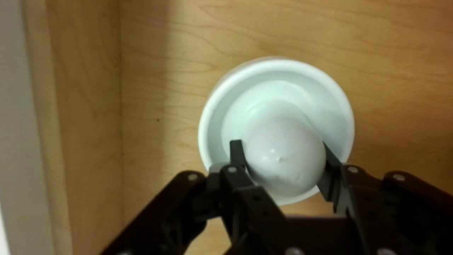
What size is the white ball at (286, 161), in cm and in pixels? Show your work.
Physical span ≈ 4.3 cm
Edges: (276, 119), (295, 195)
Span in pixels = √((295 − 276)² + (195 − 119)²) = 78 px
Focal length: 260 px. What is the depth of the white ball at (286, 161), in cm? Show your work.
Distance from the camera = focal length × physical span ÷ span in pixels = 260 × 4.3 ÷ 78 = 14.3 cm
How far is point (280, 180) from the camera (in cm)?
13.4
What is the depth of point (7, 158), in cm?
12.7
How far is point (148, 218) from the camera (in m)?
0.09
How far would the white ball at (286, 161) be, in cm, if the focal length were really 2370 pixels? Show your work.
Distance from the camera = focal length × physical span ÷ span in pixels = 2370 × 4.3 ÷ 78 = 130.7 cm
